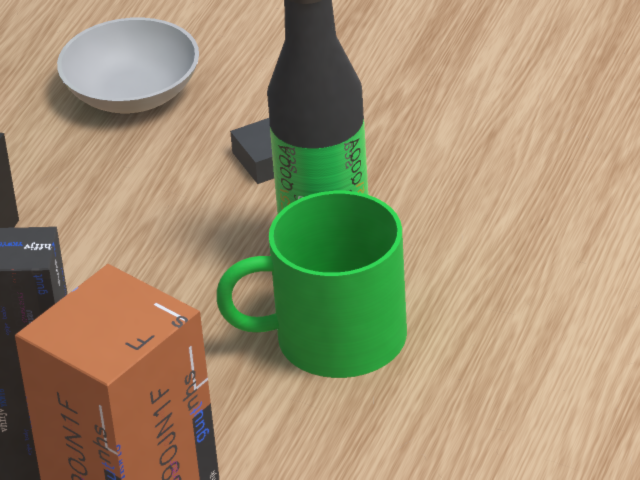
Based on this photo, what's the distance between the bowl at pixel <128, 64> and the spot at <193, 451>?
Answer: ~51 cm
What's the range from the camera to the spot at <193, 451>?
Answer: ~140 cm
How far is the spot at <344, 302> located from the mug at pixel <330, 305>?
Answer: ~1 cm
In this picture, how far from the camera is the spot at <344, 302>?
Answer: ~154 cm
